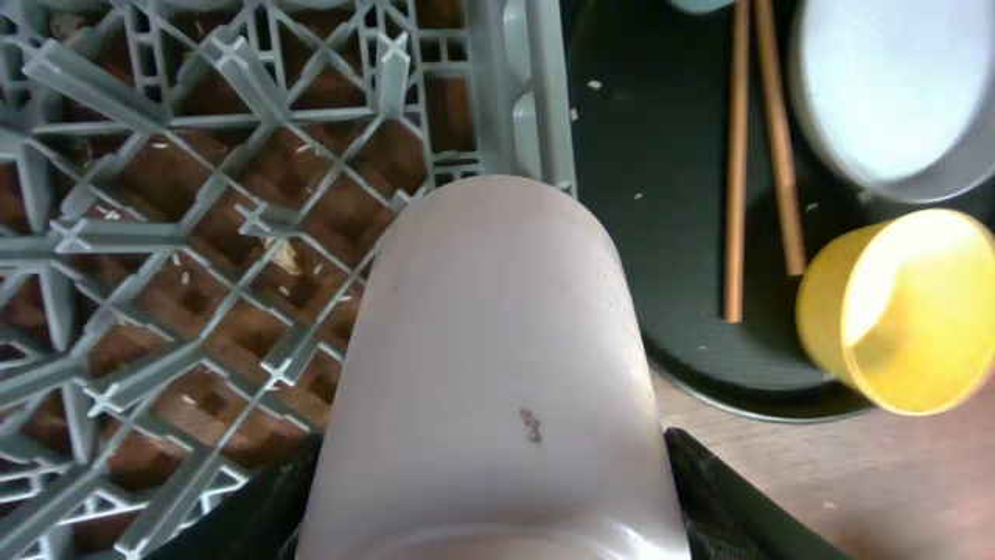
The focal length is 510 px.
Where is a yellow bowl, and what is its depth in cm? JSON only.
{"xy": [896, 296], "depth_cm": 33.7}
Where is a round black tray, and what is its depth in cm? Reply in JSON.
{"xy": [650, 49], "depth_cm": 28.9}
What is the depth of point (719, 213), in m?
0.307
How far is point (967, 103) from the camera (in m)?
0.342
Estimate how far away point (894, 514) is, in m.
0.364
